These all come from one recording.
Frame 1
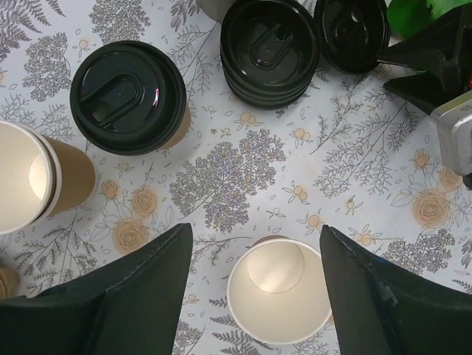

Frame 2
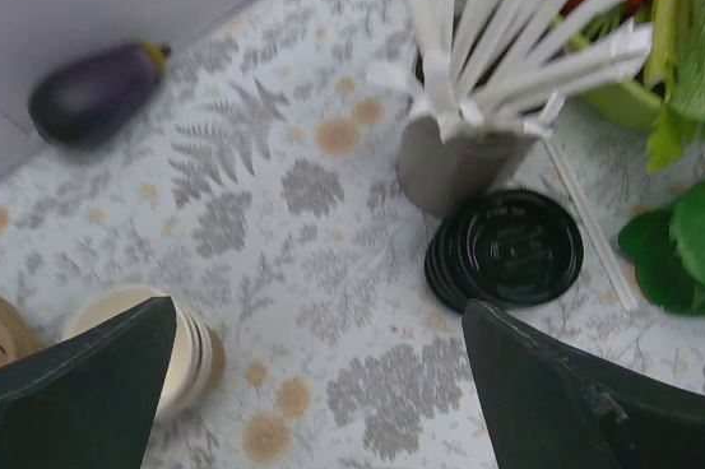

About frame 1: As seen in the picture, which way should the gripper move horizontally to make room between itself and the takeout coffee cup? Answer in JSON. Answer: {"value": "right"}
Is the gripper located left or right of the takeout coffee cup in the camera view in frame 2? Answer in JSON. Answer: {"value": "right"}
